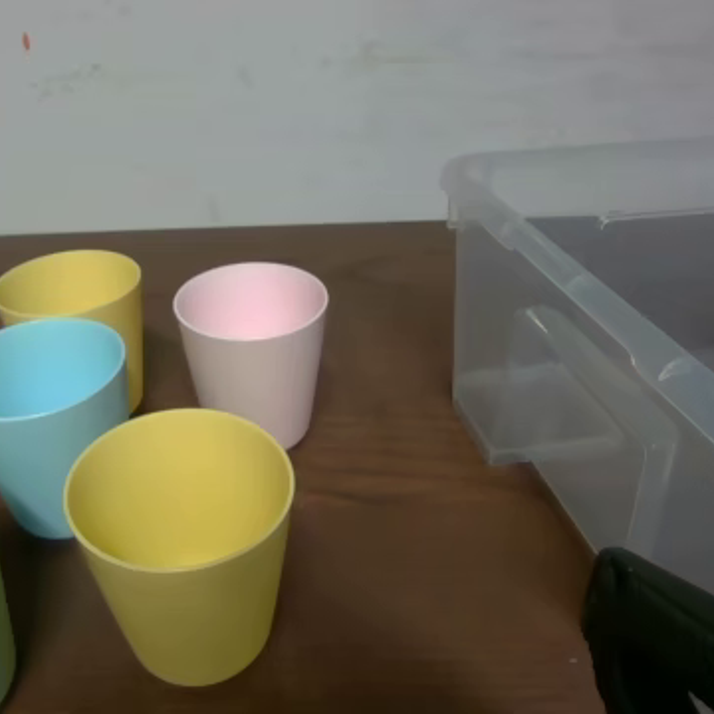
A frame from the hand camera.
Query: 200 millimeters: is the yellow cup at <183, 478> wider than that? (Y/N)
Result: N
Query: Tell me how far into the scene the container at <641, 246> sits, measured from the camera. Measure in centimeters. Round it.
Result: around 35 centimeters
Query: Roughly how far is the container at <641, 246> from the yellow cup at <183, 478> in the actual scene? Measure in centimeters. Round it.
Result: around 28 centimeters
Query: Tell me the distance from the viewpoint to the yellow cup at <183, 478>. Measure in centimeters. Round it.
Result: around 25 centimeters
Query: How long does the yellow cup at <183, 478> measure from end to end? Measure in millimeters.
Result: around 98 millimeters
